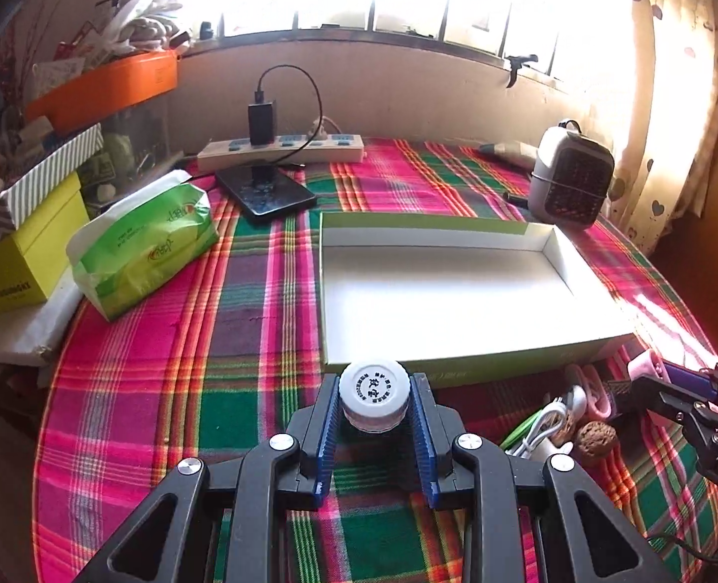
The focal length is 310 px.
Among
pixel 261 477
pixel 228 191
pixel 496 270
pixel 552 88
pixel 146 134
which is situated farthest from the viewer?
pixel 552 88

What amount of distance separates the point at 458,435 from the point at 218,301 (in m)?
0.200

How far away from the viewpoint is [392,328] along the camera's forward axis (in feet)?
0.688

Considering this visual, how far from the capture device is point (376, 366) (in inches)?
4.53

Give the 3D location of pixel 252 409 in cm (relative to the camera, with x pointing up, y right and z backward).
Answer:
(-6.8, -6.3, -16.3)

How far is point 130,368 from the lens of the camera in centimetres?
16.9

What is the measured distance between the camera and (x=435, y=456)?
0.232 ft

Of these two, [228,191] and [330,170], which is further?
[330,170]

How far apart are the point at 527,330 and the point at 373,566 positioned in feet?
0.648

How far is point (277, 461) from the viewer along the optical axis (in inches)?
2.77

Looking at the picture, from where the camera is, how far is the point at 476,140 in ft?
1.926

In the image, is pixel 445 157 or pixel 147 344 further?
pixel 445 157

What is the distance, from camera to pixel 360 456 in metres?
0.148

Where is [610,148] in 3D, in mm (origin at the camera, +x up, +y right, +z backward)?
(308, 517, -429)

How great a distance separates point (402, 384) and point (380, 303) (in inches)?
4.70

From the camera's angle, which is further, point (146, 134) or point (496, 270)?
point (146, 134)

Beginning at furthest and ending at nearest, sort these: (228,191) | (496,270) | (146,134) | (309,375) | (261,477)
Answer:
1. (146,134)
2. (228,191)
3. (496,270)
4. (309,375)
5. (261,477)

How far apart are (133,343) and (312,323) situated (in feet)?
0.461

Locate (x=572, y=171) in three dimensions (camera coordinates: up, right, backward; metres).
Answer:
(0.155, 0.264, -0.298)

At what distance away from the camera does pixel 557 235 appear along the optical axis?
10.63 inches

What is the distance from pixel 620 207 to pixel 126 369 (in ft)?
2.507

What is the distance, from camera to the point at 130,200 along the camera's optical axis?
0.189 m

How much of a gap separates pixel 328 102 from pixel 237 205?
0.333 metres
